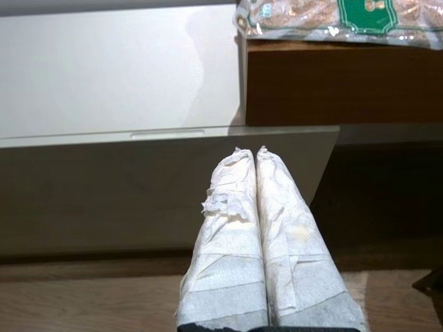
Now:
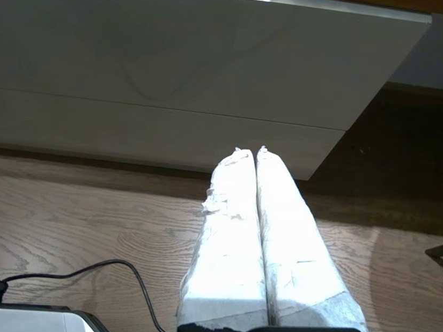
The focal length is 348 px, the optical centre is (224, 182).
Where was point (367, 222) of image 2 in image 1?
[355, 268]
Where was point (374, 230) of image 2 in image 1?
[363, 274]
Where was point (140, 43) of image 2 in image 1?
[144, 171]
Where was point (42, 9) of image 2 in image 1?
[73, 162]
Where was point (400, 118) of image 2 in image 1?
[366, 172]
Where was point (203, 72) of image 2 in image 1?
[192, 181]
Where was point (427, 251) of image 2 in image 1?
[413, 285]
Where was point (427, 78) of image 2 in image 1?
[379, 136]
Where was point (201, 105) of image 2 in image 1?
[194, 201]
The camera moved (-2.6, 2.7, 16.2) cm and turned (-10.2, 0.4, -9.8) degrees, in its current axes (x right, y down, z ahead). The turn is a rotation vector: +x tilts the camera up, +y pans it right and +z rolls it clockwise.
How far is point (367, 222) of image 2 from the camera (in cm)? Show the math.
In image 1: (355, 268)
Lens distortion: small
With the camera's turn undone = (355, 268) rotated by (10.2, -0.4, 9.8) degrees = (337, 224)
Parallax in x = 337 - 367 = -30 px
Pixels from centre = 337 - 224 = 113 px
Depth = (focal length × move right - pixels from centre × move ahead) / parallax = (348 × (-2.6) - 113 × 16.2) / (-30) = (-904.8 - 1830.6) / (-30) = -2735.4 / (-30) = 91.2 cm
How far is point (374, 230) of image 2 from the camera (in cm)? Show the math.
In image 1: (363, 274)
Lens distortion: small
With the camera's turn undone = (363, 274) rotated by (10.2, -0.4, 9.8) degrees = (343, 231)
Parallax in x = 343 - 374 = -31 px
Pixels from centre = 343 - 224 = 119 px
Depth = (focal length × move right - pixels from centre × move ahead) / parallax = (348 × (-2.6) - 119 × 16.2) / (-31) = (-904.8 - 1927.8) / (-31) = -2832.6 / (-31) = 91.4 cm
